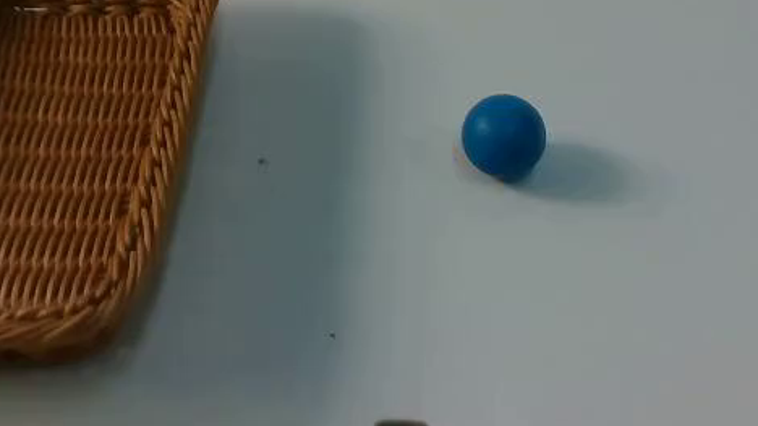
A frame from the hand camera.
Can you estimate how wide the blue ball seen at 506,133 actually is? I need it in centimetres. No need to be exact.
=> 4 cm
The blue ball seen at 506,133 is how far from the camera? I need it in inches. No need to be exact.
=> 20 in
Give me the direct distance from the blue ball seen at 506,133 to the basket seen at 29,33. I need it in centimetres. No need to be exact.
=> 30 cm
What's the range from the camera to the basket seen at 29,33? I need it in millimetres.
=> 596 mm
